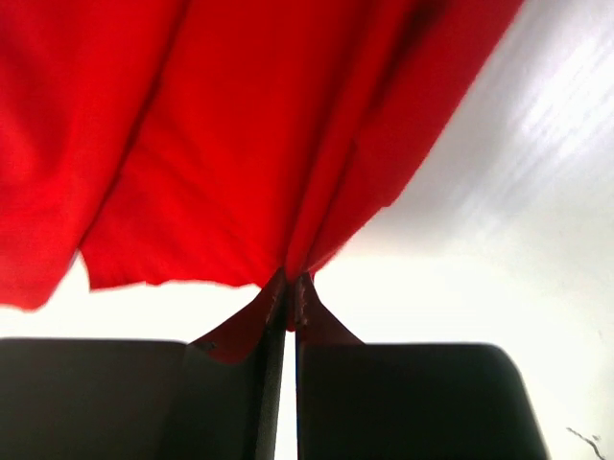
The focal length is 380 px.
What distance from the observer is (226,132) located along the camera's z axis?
0.151 m

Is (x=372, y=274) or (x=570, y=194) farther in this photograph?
(x=372, y=274)

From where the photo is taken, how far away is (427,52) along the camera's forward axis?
0.117 metres

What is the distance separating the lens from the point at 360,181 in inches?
5.72

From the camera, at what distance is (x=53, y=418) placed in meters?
0.030

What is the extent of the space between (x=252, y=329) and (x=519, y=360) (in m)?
0.172

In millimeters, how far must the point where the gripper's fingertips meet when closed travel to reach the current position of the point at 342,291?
54

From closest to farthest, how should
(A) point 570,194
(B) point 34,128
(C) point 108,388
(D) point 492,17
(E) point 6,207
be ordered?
1. (C) point 108,388
2. (D) point 492,17
3. (A) point 570,194
4. (B) point 34,128
5. (E) point 6,207

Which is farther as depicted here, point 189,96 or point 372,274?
point 372,274

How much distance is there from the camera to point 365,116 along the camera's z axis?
132 mm

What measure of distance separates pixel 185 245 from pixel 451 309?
0.451 feet

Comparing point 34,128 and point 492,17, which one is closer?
point 492,17

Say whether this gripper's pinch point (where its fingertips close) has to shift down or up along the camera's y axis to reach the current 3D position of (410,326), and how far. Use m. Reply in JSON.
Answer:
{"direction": "down", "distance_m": 0.033}

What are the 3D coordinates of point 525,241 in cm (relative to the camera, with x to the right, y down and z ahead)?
(9.0, 0.3, 15.5)

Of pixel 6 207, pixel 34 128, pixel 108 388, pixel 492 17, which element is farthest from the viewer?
pixel 6 207

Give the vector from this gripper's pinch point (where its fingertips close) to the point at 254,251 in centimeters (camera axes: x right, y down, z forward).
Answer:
(-1.9, -0.8, 3.3)

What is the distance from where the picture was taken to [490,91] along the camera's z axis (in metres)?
0.125

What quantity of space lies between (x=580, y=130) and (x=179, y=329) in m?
0.239

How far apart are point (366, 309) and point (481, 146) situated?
0.101m

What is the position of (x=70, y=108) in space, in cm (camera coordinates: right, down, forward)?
(-9.9, -5.2, 15.6)

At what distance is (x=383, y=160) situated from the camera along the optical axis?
139mm

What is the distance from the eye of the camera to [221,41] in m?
0.131

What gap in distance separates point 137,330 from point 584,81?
279 millimetres

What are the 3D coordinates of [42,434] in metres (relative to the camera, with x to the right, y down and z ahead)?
(-0.021, 0.016, 0.029)

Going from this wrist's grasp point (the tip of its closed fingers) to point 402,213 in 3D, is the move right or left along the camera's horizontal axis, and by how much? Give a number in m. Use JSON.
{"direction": "right", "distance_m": 0.047}

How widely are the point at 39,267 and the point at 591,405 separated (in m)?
0.327

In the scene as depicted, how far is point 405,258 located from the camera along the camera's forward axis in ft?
0.572
